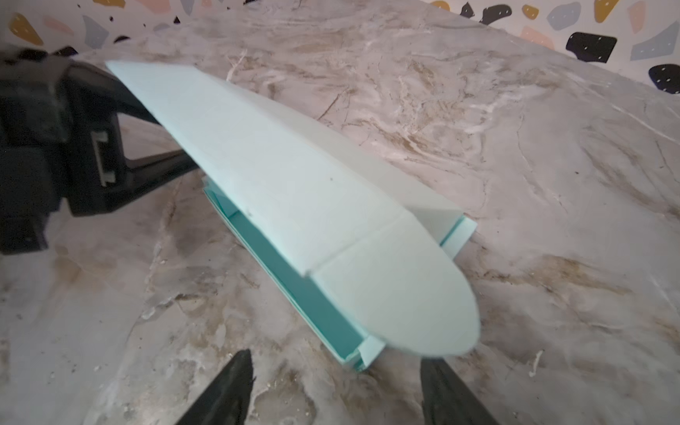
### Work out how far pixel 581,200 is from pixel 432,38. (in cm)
30.5

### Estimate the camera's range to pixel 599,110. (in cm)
30.6

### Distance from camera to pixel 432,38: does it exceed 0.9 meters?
No

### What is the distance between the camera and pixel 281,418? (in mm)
145

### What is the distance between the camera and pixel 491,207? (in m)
0.227

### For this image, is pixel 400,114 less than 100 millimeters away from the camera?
No

